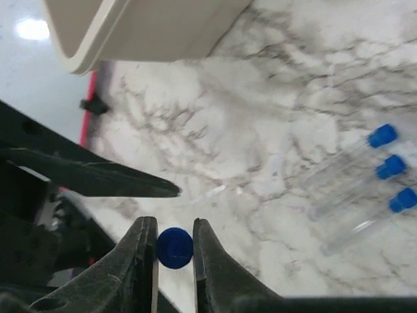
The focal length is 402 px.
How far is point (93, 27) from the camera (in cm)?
28.2
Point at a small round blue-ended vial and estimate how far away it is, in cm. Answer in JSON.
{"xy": [174, 247], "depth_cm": 13.1}
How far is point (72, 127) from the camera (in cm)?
57.2
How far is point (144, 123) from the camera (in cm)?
49.3
